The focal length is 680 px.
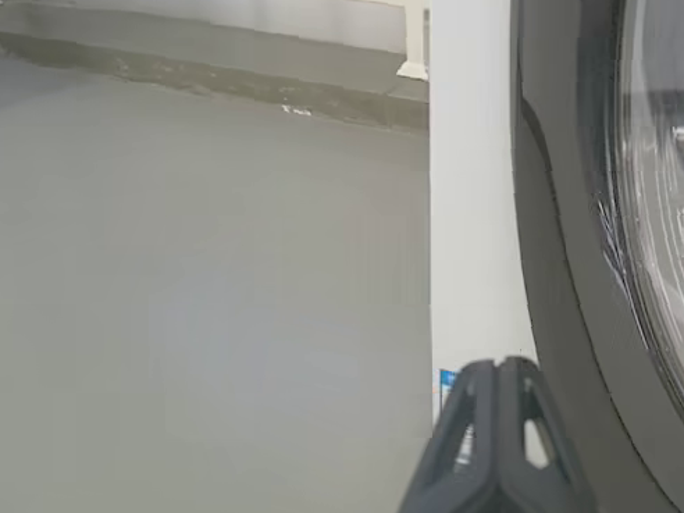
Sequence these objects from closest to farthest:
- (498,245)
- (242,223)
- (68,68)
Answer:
1. (498,245)
2. (242,223)
3. (68,68)

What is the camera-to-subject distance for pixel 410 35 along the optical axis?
3.949 ft

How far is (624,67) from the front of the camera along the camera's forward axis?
1.156 ft

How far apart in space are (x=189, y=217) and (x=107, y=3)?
708 mm

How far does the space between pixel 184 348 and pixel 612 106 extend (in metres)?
0.567

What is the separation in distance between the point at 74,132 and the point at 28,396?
63.2 centimetres

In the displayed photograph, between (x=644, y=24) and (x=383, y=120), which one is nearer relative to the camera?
(x=644, y=24)

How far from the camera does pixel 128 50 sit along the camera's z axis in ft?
4.413

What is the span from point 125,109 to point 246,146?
28.4 centimetres

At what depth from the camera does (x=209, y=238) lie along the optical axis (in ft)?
3.188

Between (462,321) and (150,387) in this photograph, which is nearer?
(462,321)

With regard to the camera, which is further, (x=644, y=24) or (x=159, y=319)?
(x=159, y=319)

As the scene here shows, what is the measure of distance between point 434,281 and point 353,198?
21.06 inches

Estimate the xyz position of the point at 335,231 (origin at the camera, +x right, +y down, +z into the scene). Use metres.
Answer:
(-0.006, -0.033, 0.962)

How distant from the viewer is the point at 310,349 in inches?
30.36

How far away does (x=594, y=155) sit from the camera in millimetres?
373

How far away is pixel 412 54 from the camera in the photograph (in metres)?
1.226

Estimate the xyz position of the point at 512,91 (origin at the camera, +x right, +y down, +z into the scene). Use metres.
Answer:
(0.098, -0.097, 0.389)

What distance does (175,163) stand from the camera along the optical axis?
1.157m

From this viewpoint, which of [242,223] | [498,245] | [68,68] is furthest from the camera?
[68,68]

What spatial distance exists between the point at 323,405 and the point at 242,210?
0.399 metres

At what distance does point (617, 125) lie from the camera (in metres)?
0.360

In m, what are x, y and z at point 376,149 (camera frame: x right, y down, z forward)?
(0.058, -0.177, 1.159)
